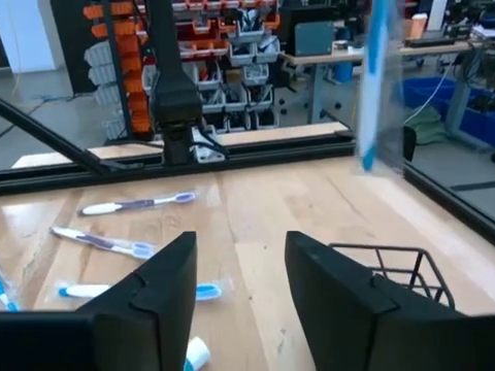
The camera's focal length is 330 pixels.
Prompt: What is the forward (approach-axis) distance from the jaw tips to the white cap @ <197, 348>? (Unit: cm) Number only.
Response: 11.9

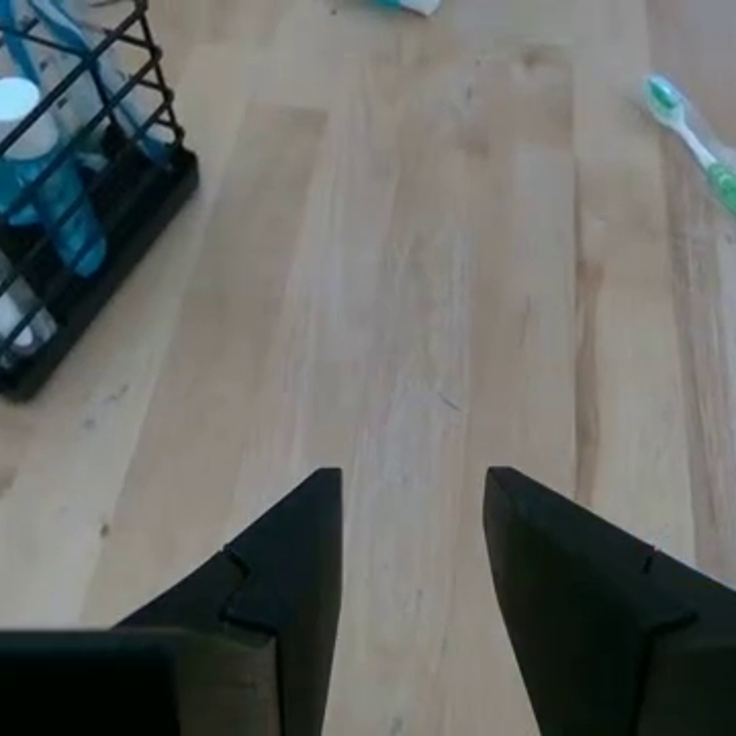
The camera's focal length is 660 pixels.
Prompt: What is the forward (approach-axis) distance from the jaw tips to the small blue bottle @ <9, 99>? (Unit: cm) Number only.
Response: 16.3

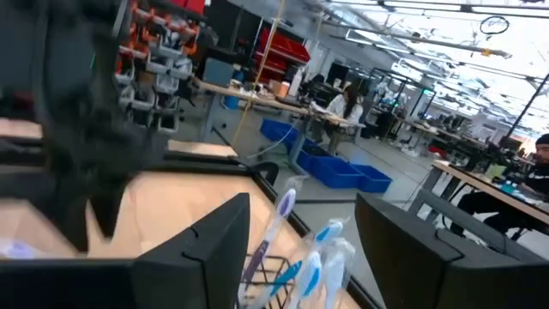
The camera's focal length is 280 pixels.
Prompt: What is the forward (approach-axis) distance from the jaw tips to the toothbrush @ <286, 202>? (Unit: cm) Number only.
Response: 16.0

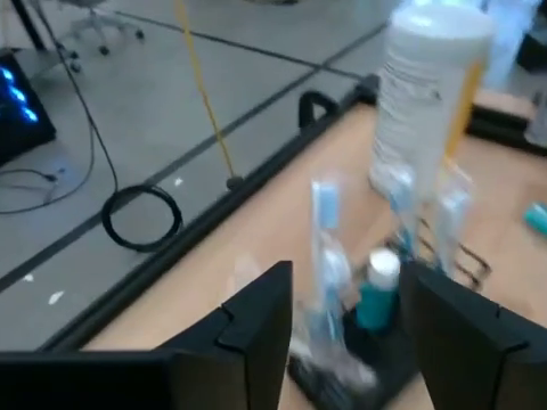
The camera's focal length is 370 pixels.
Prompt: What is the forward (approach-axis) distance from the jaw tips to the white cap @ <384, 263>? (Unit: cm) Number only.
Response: 15.6

